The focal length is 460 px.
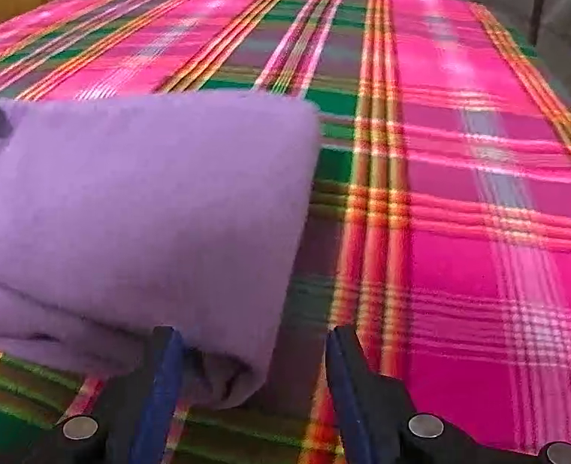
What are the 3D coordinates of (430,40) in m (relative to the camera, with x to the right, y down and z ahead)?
(0.150, -0.193, 0.431)

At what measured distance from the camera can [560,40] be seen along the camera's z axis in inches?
55.70

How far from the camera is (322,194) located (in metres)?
0.228

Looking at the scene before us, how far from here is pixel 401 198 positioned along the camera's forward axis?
8.92 inches

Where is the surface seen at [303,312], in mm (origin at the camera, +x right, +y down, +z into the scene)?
(7, 30, 171)

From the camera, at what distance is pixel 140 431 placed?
77mm

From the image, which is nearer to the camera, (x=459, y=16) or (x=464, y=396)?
(x=464, y=396)

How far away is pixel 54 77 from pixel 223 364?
13.34 inches

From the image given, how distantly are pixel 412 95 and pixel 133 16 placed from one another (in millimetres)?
381

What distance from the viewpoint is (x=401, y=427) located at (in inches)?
3.19

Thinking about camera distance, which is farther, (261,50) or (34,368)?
(261,50)

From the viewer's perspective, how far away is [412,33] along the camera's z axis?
45.1cm

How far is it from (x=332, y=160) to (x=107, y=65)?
244mm

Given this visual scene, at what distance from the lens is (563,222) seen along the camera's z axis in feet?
0.698

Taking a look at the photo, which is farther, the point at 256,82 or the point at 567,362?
the point at 256,82

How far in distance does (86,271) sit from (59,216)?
3.1cm

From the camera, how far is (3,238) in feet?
0.533
